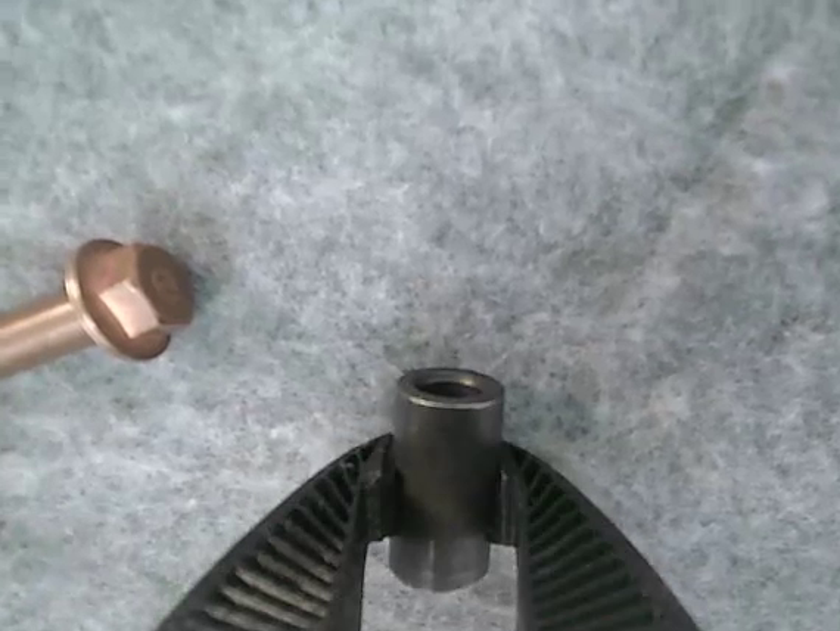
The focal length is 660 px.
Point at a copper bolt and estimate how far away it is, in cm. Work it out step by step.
Pixel: (123, 301)
Opposite edges: (85, 244), (97, 345)
Span in pixels = √((97 - 85)² + (345 - 244)²) = 102 px
True span ≈ 1.6 cm
Depth = focal length · true span / span in pixels = 660 · 1.6 / 102 = 10.4 cm
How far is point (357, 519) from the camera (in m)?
0.101
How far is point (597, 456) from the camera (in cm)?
12.5
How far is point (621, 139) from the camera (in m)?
0.109
